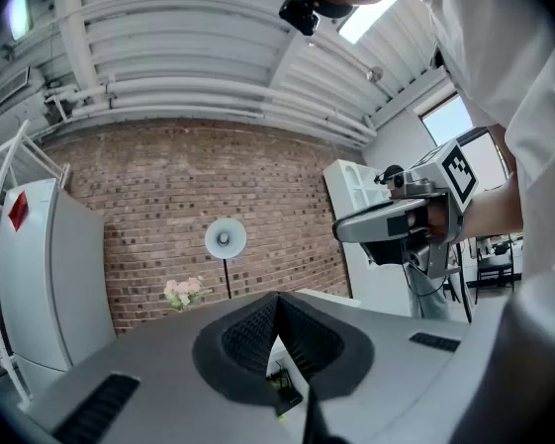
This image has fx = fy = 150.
[request] I wonder if the spot at pixel 353,160 is further away from the camera than the spot at pixel 277,98.
[reply] yes
[request] Tell me the distance from the camera to the spot at pixel 400,279.
[reply] It's roughly 1.10 meters from the lens.
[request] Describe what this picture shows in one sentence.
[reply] A wide-angle view from a gripper shows its dark fingers in front, with a brick wall, a white fridge-like cabinet, pale flowers and a hand holding another device with a black-and-white square marker.
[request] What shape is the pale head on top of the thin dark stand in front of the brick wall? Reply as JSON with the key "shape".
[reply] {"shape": "round"}
[request] For this image, is the spot at pixel 190,92 less than 2.3 meters away from the camera?
[reply] yes
[request] What's the distance to the pale disc at pixel 225,237 from the camera position?
[reply] Its depth is about 0.61 meters.
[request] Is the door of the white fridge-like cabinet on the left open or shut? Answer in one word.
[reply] Shut
